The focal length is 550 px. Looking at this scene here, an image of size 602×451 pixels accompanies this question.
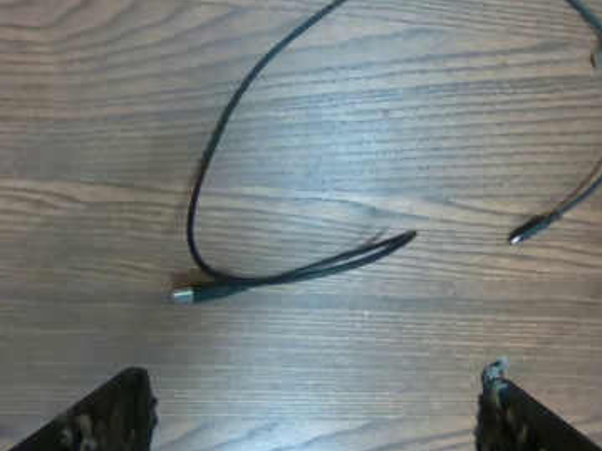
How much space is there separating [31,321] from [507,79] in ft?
1.205

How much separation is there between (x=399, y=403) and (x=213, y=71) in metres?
0.269

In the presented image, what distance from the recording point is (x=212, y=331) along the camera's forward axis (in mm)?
378

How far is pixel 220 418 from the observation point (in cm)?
38.4

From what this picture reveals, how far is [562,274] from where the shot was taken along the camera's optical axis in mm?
404

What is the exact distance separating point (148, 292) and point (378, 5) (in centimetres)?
25.1

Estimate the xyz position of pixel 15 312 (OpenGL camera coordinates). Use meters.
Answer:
(-0.185, -0.057, -0.362)

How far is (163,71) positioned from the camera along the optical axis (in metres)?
0.359

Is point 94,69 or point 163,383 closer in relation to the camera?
point 94,69

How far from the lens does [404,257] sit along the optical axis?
1.275ft

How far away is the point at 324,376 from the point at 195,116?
201 mm

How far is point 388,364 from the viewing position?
0.395 m

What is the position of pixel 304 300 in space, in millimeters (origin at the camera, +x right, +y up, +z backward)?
(3, -53, -383)

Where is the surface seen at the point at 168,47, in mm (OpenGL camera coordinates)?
(-87, 117, -358)

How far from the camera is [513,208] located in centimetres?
39.5

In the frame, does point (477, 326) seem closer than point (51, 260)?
No

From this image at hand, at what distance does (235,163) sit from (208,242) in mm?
56

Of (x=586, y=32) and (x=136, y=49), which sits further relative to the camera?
(x=586, y=32)

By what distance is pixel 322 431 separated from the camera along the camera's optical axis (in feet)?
1.292

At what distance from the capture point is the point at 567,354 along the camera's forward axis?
0.410 m

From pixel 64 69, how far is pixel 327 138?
0.177 meters
